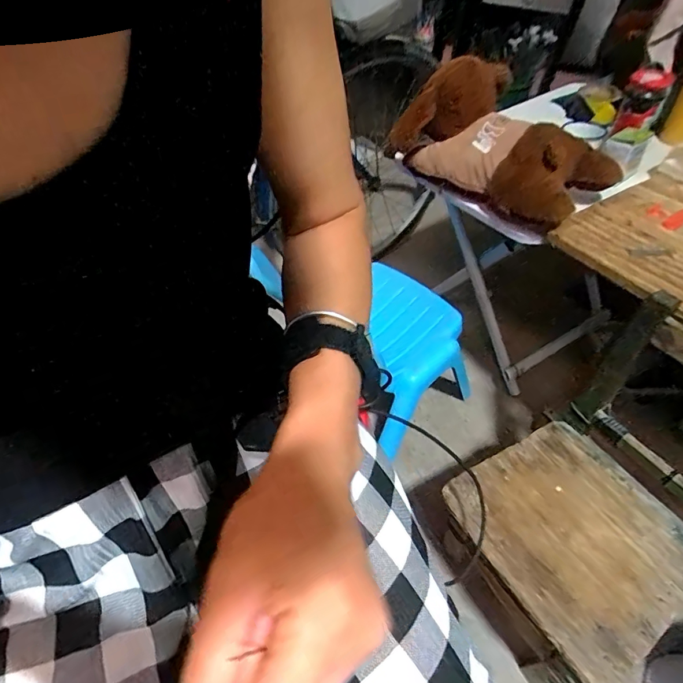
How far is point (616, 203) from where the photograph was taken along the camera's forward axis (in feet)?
2.38

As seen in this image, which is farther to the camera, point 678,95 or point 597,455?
point 678,95

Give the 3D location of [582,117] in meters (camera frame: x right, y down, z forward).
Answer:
(0.506, -0.471, 0.913)

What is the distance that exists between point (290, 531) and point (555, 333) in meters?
0.84

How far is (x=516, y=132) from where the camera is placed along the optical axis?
70.4cm

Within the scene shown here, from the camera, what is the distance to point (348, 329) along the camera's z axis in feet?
0.87

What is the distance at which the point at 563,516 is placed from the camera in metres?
0.61

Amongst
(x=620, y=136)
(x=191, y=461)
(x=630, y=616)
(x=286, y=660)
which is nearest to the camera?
(x=286, y=660)

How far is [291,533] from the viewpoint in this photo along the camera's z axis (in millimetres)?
169

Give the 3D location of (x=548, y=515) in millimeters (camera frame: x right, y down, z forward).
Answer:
(291, 245, 611)

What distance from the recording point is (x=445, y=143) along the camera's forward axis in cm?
77.0

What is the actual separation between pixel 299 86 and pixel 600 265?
0.56 metres

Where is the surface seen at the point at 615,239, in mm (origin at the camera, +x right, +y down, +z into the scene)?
(407, -151, 645)

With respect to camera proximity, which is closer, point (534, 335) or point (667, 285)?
point (667, 285)

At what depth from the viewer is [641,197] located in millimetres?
716

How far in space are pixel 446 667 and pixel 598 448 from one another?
47.5cm

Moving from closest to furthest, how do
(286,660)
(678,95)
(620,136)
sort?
(286,660)
(620,136)
(678,95)

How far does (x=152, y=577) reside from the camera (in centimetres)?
29.4

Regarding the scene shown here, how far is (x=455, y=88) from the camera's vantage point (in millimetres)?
766

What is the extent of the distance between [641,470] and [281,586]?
0.66 metres

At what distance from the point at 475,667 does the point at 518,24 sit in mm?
2040

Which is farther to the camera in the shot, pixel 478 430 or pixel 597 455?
pixel 478 430

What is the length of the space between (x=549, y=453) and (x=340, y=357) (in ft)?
1.82
